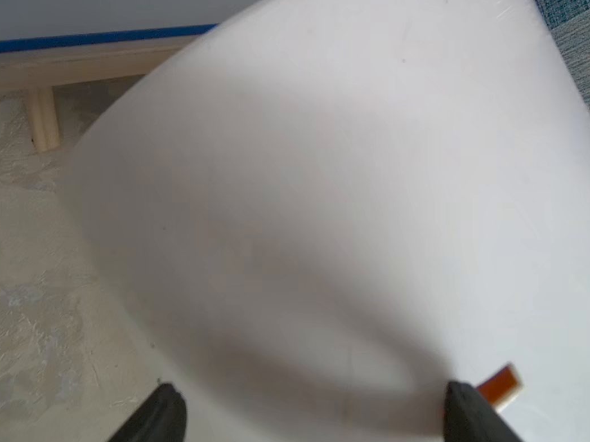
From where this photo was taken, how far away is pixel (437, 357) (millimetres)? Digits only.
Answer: 94
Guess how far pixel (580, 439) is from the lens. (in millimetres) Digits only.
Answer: 97
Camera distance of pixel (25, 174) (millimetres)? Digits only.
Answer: 255
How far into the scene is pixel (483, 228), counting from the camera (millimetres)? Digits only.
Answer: 100
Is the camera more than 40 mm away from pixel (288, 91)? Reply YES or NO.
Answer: YES.
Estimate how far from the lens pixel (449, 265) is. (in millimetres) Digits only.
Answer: 96
